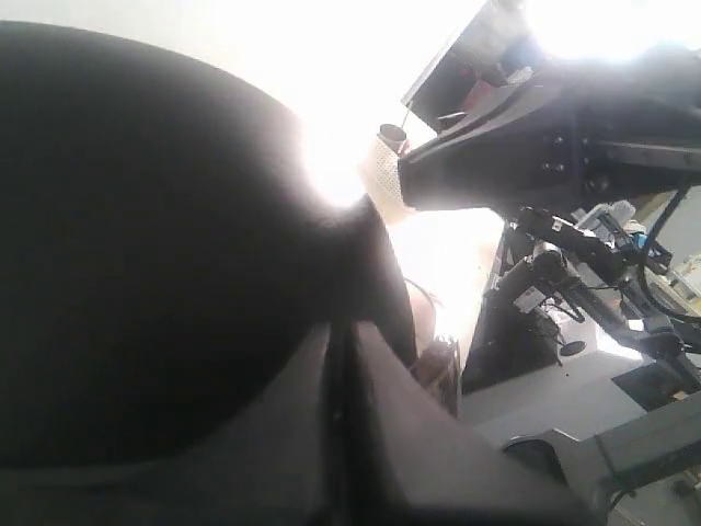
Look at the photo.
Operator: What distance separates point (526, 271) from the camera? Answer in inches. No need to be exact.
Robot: 46 inches
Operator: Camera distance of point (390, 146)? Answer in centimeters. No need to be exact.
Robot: 133 centimeters
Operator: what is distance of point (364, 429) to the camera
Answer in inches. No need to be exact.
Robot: 3 inches
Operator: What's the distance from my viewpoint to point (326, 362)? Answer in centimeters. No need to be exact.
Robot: 10 centimeters
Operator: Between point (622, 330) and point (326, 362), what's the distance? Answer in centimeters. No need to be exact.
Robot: 118 centimeters
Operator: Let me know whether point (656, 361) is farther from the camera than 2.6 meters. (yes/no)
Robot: no
